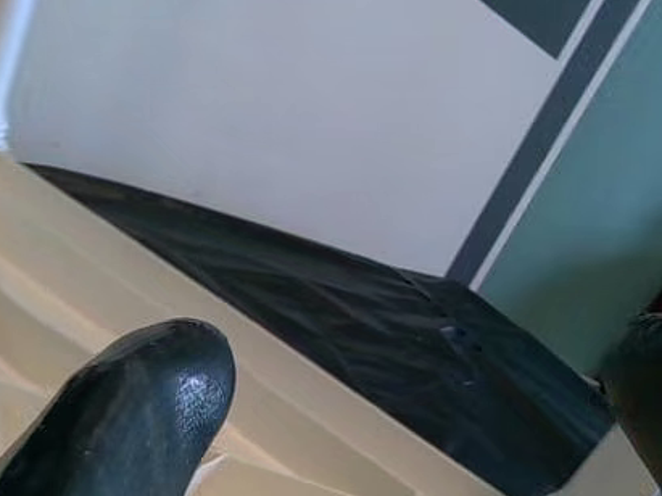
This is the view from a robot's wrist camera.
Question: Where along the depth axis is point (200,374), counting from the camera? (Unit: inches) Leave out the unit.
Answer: 3.5

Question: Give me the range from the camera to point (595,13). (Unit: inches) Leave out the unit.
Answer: 37.5

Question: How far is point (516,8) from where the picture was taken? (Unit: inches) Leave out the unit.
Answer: 34.7

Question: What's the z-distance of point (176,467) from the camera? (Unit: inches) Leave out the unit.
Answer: 3.2

